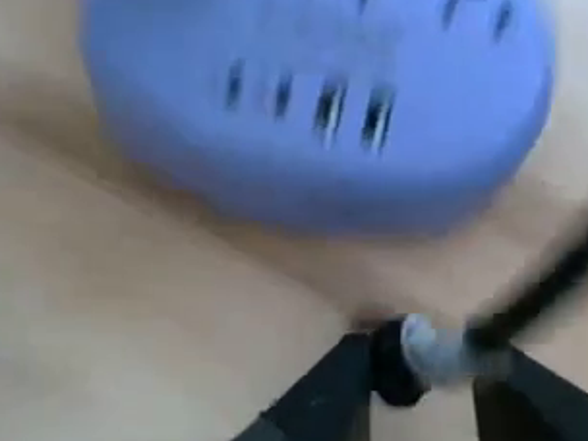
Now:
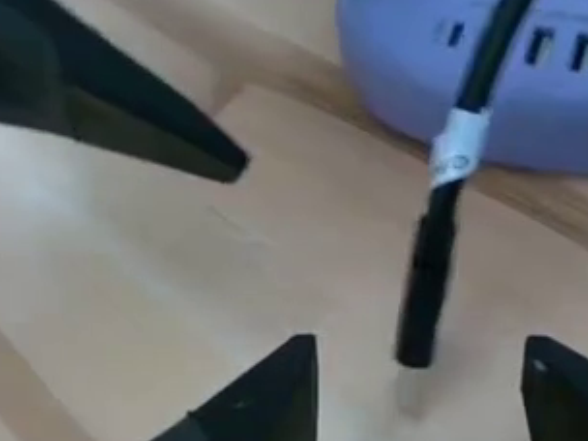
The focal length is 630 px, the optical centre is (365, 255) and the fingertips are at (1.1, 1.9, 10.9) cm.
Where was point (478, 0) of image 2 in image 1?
[259, 39]
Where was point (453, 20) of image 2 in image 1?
[232, 60]
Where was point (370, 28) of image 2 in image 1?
[131, 68]
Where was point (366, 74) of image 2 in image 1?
[127, 123]
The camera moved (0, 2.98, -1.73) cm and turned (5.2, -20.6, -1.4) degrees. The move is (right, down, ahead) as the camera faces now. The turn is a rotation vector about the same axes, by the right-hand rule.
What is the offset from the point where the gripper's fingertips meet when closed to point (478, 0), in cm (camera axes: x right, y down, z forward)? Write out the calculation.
Match in image 1: (259, 39)
Lens distortion: small
Without the rotation = (259, 39) rotated by (-5.2, 20.6, 1.4) degrees = (493, 101)
Disparity in y = 101 − 0 = 101 px
Pixels from centre = 101 − 255 = -154 px
Depth = (focal length × move down − pixels from centre × move ahead) ÷ disparity = (630 × 2.98 − (-154) × (-1.73)) ÷ 101 = (1877.4 − 266.42) ÷ 101 = 1610.98 ÷ 101 = 16.0 cm
Right of the camera = (x − centre x) × depth ÷ focal length = (478 − 365) × 16.0 ÷ 630 = 2.9 cm
Down from the camera = (y − centre y) × depth ÷ focal length = (0 − 255) × 16.0 ÷ 630 = -6.5 cm
From the fingertips = (right, down, depth) − fingertips = (2.9, -6.5, 16.0) − (1.1, 1.9, 10.9) = (1.8, -8.4, 5.1) cm
If I closed now, would that point be between the fingertips? no
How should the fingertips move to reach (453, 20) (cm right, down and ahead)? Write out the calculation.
Match in image 1: (232, 60)
Lens distortion: small
Without the rotation = (232, 60) rotated by (-5.2, 20.6, 1.4) degrees = (466, 123)
Disparity in y = 123 − 20 = 103 px
Pixels from centre = 123 − 255 = -132 px
Depth = (focal length × move down − pixels from centre × move ahead) ÷ disparity = (630 × 2.98 − (-132) × (-1.73)) ÷ 103 = (1877.4 − 228.36) ÷ 103 = 1649.04 ÷ 103 = 16.0 cm
Right of the camera = (x − centre x) × depth ÷ focal length = (453 − 365) × 16.0 ÷ 630 = 2.2 cm
Down from the camera = (y − centre y) × depth ÷ focal length = (20 − 255) × 16.0 ÷ 630 = -6.0 cm
From the fingertips = (right, down, depth) − fingertips = (2.2, -6.0, 16.0) − (1.1, 1.9, 10.9) = (1.1, -7.9, 5.1) cm
If I closed now, would that point be between the fingertips? no
